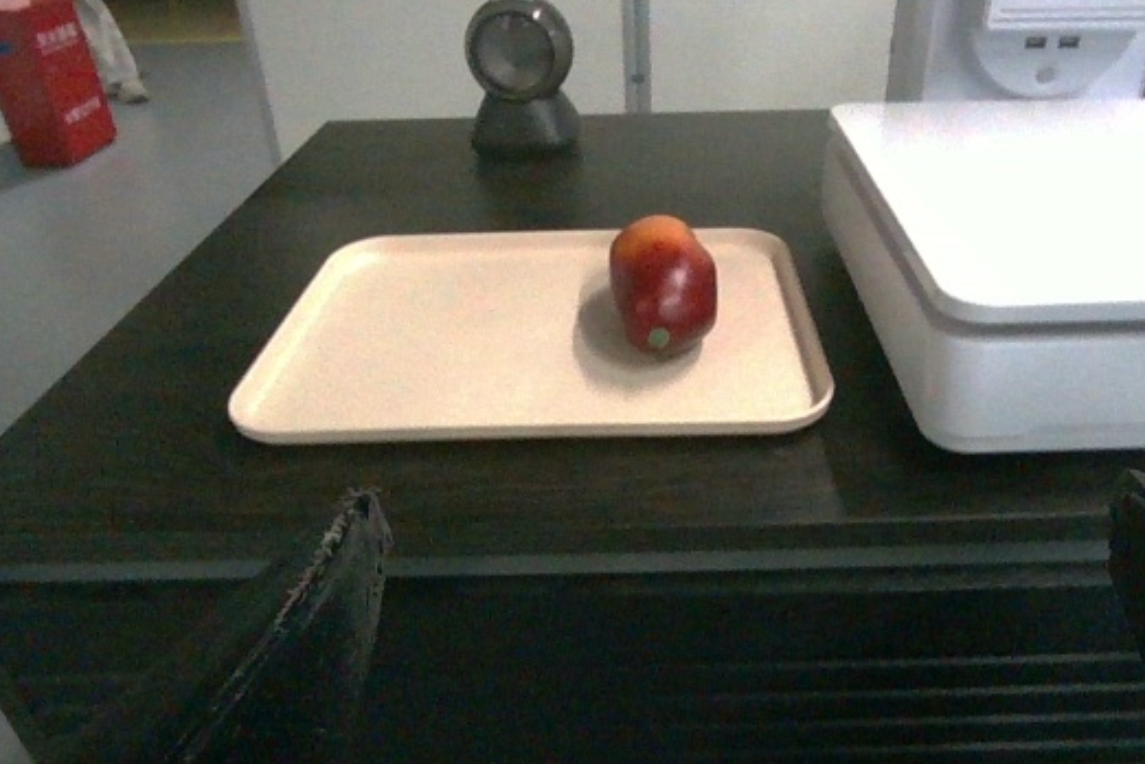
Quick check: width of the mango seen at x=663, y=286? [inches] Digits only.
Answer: 2.3
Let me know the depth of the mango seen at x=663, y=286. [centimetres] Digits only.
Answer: 46.1
